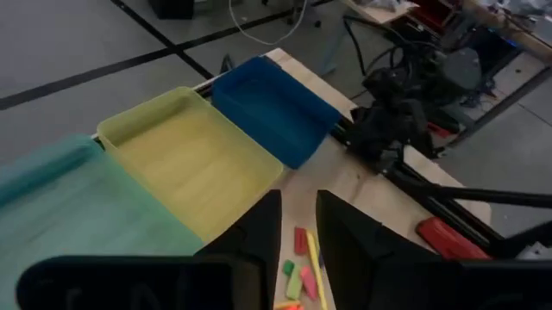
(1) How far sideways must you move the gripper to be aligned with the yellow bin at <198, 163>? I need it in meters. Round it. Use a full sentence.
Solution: The left/right gap between the gripper fingers and the yellow bin at <198, 163> measures 0.16 meters to the left.
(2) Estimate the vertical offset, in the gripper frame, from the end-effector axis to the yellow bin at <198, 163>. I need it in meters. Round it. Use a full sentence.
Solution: The TCP, moving up or down in the gripper's own frame to center on the yellow bin at <198, 163>, needs to go 0.13 meters down.
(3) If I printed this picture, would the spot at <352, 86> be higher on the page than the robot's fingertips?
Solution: Yes.
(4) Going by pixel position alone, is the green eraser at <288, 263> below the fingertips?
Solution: Yes.
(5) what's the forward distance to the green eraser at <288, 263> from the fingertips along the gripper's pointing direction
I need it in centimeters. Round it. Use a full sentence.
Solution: Moving straight along its axis, the tool tip reaches the level of the green eraser at <288, 263> after 27 centimeters.
